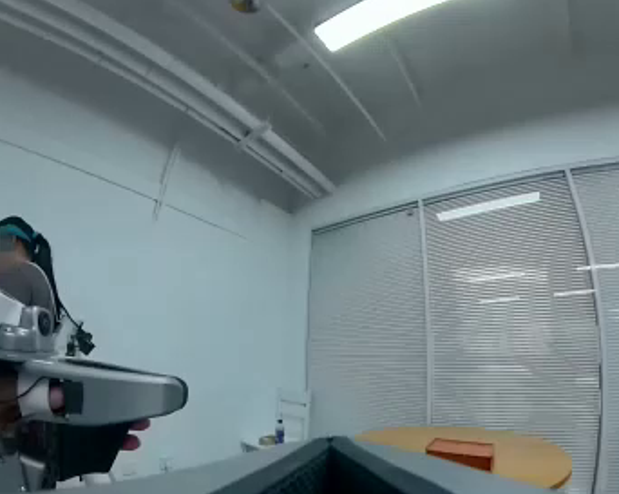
Is the point at [447, 143] or the table at [523, 464] the nearer one? Don't guess: give "skip" if it isn't shown. Answer: the table at [523, 464]
i need the depth for the point at [520, 371] Answer: approx. 124cm
the camera and the box at [462, 444] less than 50cm apart? Don't guess: give "skip" if it isn't shown. Answer: no
